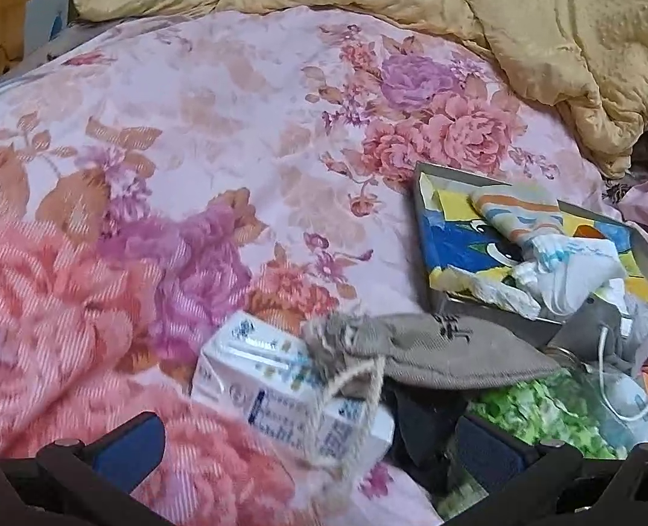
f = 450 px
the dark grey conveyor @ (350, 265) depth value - not in view
which farther the spot at (179, 146) vs the floral quilt @ (93, 229) - the spot at (179, 146)
white carton (x, y) - (269, 385)
distance camera to the spot at (173, 90) - 0.388 metres
